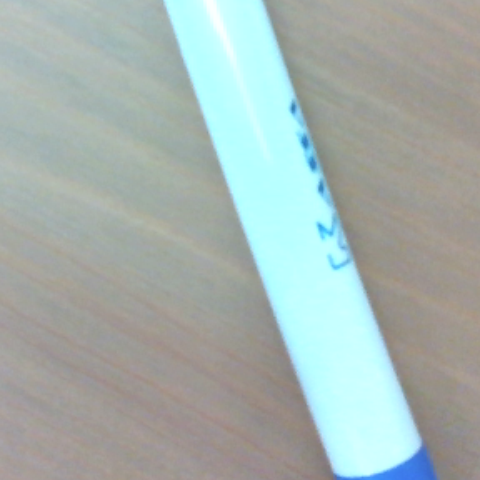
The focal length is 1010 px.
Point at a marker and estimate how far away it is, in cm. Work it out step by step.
Position in the image: (280, 182)
Opposite edges: (246, 233), (334, 202)
Apparent span = √((334 - 246)² + (233 - 202)²) = 93 px
Real span ≈ 1.6 cm
Depth = focal length × real span / apparent span = 1010 × 1.6 / 93 = 17.4 cm
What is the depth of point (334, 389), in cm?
16.8
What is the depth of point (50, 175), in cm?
17.4
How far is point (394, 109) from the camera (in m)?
0.177
